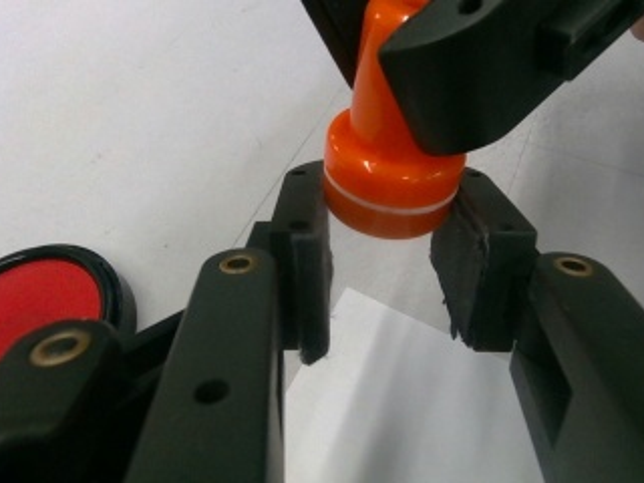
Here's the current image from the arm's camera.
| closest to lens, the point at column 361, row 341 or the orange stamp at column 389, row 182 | the orange stamp at column 389, row 182 |
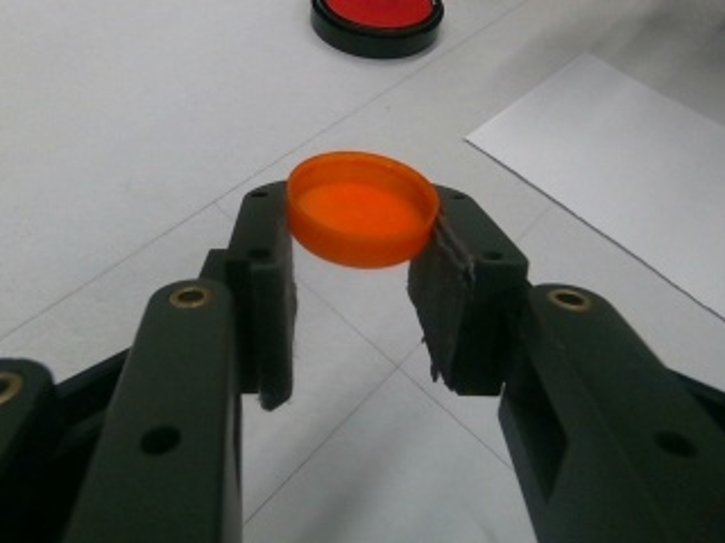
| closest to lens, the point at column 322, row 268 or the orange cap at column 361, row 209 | the orange cap at column 361, row 209 |
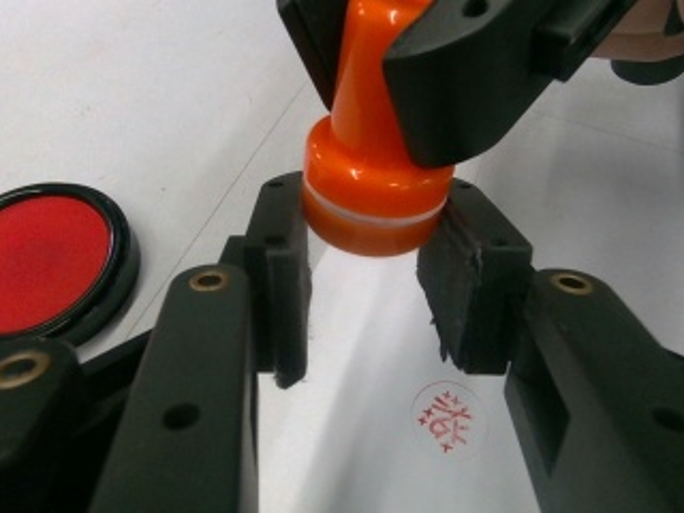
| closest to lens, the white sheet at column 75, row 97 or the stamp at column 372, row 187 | the stamp |
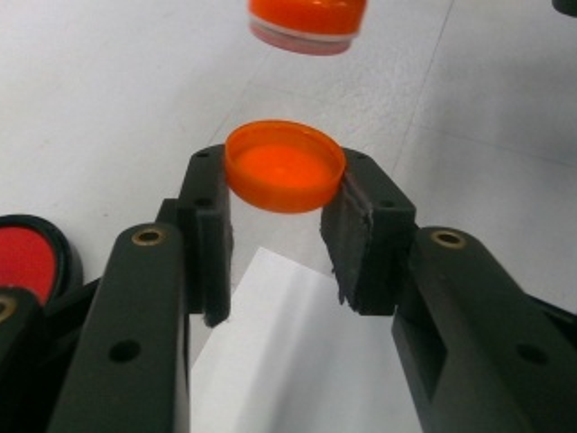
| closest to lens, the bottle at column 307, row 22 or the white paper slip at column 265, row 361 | the bottle |
